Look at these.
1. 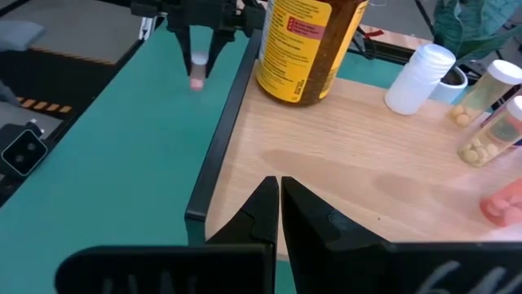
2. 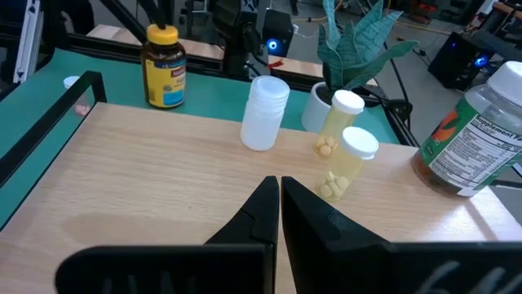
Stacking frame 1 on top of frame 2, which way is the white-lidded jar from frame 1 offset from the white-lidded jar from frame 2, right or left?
right
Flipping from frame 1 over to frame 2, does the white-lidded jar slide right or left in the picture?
left
